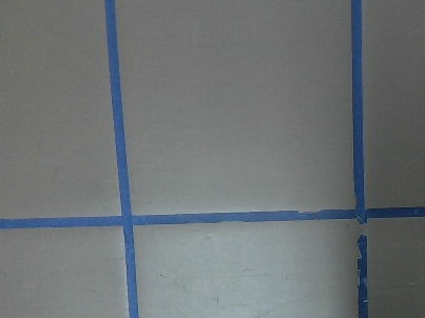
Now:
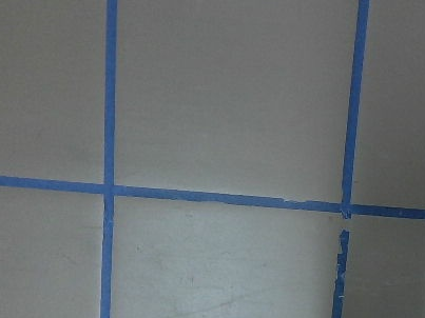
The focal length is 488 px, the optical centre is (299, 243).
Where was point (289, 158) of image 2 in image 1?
[299, 170]
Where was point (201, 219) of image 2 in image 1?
[220, 239]
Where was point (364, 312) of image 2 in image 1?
[390, 314]
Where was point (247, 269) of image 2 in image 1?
[269, 283]
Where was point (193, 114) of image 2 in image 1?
[201, 138]
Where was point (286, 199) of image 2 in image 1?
[301, 211]
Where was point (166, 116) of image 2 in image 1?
[175, 143]
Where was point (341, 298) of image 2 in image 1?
[365, 303]
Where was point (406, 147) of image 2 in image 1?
[414, 147]
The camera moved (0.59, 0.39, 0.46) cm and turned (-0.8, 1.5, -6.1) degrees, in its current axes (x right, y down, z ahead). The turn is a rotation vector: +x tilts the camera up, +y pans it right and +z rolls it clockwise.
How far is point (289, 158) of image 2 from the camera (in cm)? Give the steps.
Match in image 1: (299, 170)
Lens distortion: small
With the camera's turn undone = (299, 170) rotated by (0.8, -1.5, 6.1) degrees = (294, 163)
Shift in x = 294 - 289 = 5 px, too small to triangulate
Depth by eye: about 47.5 cm
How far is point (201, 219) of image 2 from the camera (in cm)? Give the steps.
Match in image 1: (220, 239)
Lens distortion: small
With the camera's turn undone = (220, 239) rotated by (0.8, -1.5, 6.1) degrees = (208, 223)
Shift in x = 208 - 201 = 7 px, too small to triangulate
Depth by eye: about 48.4 cm
